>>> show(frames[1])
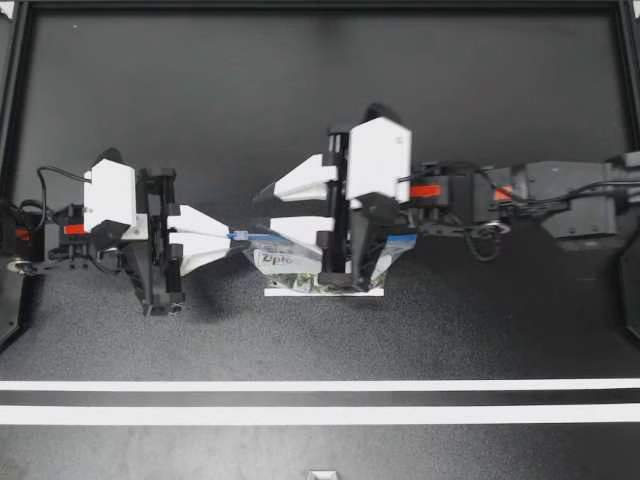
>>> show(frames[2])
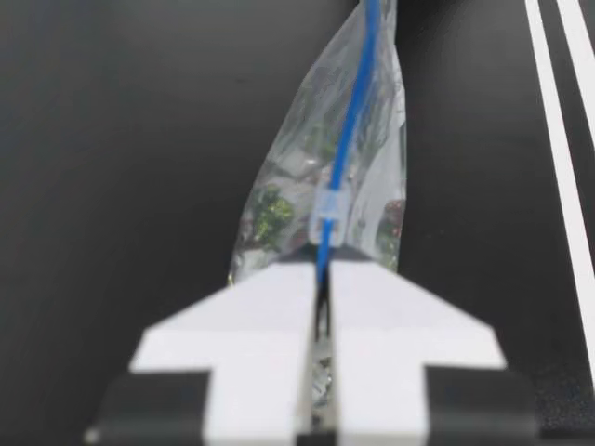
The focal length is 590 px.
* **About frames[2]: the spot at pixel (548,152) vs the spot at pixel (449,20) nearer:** The spot at pixel (548,152)
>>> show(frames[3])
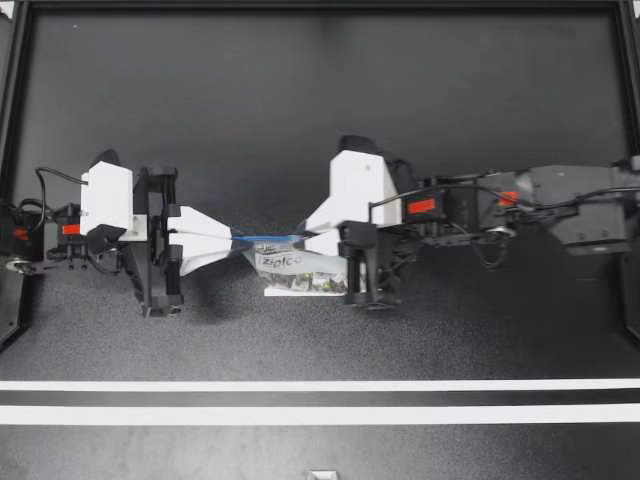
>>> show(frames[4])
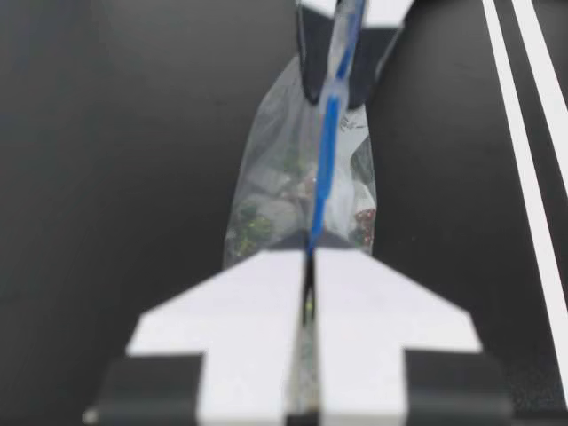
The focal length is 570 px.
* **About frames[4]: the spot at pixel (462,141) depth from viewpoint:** 15 inches
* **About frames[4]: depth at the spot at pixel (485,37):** 18 inches
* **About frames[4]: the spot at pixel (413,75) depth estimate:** 16 inches
